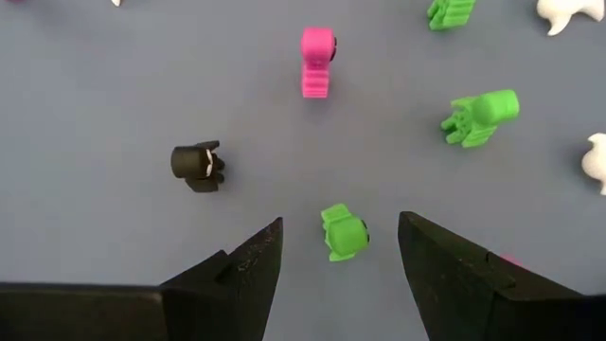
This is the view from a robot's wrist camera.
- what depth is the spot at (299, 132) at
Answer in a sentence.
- The spot at (299, 132) sits about 5.3 inches away.
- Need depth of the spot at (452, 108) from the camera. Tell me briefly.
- Around 5.3 inches.
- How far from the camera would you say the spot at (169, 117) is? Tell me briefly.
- Somewhere near 5.4 inches.
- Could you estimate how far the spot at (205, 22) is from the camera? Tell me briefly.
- Somewhere near 5.6 inches.
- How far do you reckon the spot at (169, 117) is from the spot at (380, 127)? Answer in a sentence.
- My estimate is 3.7 inches.
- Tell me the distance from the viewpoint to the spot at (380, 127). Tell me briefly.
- 5.3 inches, roughly.
